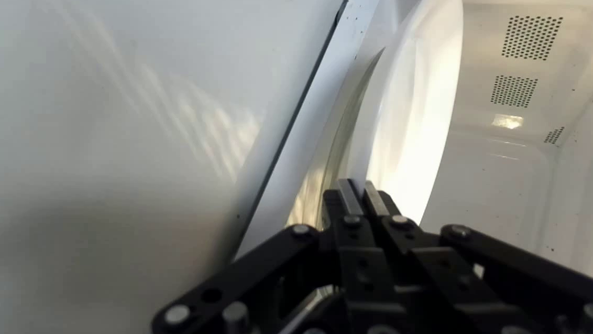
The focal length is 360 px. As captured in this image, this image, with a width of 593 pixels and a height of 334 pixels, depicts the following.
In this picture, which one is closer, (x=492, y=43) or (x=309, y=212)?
(x=309, y=212)

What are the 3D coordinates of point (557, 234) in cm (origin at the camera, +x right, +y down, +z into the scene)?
(27.6, 7.1, 39.1)

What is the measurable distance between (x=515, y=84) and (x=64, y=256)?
445 mm

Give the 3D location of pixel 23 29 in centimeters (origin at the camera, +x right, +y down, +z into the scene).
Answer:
(-9.7, -4.9, 12.3)

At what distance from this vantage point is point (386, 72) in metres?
0.183

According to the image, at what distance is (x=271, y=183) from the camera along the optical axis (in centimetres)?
27.0

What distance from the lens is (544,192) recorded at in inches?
17.35

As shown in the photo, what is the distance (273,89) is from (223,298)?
206 millimetres

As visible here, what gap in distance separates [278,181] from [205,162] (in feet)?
0.209

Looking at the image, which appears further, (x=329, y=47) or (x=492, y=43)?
(x=492, y=43)

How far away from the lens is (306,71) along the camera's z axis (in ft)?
1.019

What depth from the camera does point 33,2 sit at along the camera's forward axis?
0.406 feet

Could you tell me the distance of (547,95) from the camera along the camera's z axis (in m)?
0.396

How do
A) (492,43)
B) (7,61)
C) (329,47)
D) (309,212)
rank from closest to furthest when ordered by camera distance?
(7,61) < (309,212) < (329,47) < (492,43)

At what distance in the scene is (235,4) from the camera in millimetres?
215

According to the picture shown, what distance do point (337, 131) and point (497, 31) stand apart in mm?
196

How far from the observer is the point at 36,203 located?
14.2 centimetres

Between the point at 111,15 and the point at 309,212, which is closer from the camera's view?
the point at 111,15

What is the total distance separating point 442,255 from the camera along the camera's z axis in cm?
10.3

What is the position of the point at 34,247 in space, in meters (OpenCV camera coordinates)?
(-0.108, 0.033, 0.145)

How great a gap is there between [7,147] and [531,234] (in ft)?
1.633

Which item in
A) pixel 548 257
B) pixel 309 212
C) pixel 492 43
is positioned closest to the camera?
pixel 309 212

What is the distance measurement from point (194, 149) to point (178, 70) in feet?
0.159
